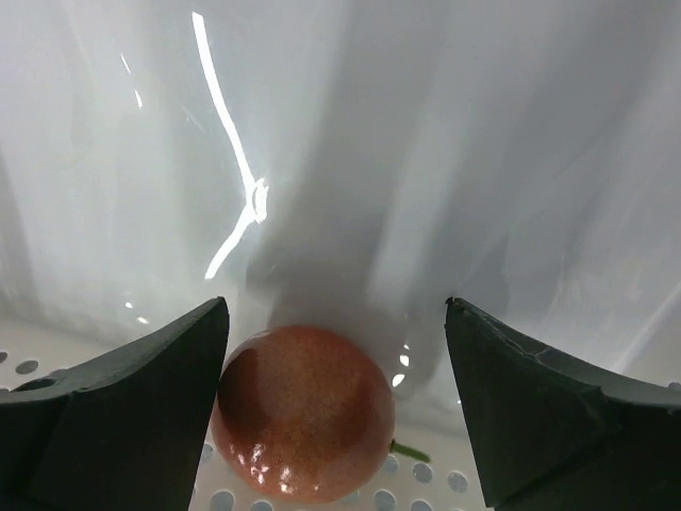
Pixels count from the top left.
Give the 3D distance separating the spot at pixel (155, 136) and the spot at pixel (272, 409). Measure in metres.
0.096
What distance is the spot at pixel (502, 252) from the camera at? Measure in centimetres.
13.5
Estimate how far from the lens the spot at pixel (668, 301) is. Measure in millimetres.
132
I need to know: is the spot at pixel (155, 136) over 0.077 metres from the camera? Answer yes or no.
Yes.
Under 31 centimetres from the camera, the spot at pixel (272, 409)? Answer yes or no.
Yes.
